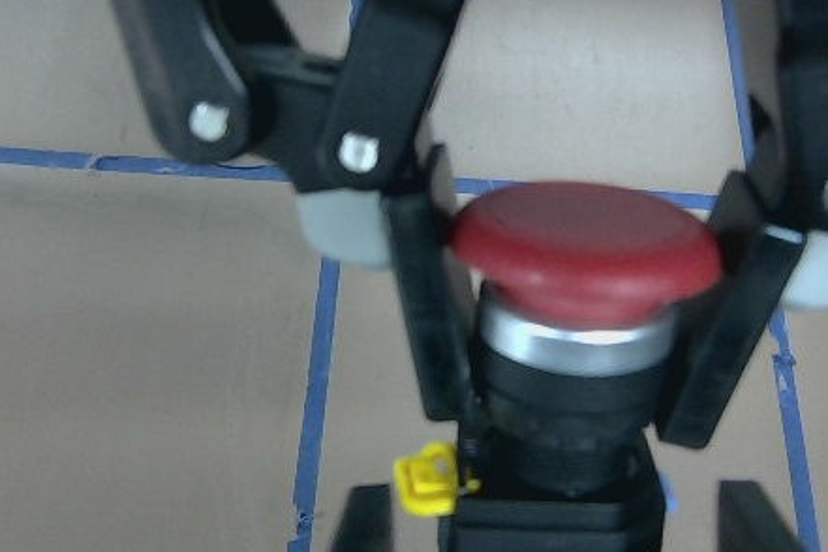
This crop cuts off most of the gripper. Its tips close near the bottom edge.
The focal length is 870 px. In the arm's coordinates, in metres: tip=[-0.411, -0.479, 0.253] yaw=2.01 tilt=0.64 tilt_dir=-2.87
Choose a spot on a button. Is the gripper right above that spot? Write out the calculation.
Button: pixel (582, 256)
Going straight down, the gripper lands at: (551, 527)
Gap right in the picture ≈ -0.006 m, after correcting for the viewing angle (in raw pixels, the point is right of the landing spot)
Gap up in the picture ≈ 0.022 m
Picture right, in the arm's axes = (cos(yaw), sin(yaw)) = (cos(2.01), sin(2.01)) = (-0.425, 0.905)
Picture up, in the arm's axes = (-sin(yaw), cos(yaw)) = (-0.905, -0.425)
Move = gap right × picture right + gap up × picture up = -0.006 × (-0.425, 0.905) + 0.022 × (-0.905, -0.425) = (-0.017, -0.015) m
Target = tip + move = (-0.411, -0.479) + (-0.017, -0.015) = (-0.428, -0.494) m
Distance to move = √((-0.017)² + (-0.015)²) = 0.023 m
Lined up (within 0.02 m)? 0.023 ≥ 0.02, so no
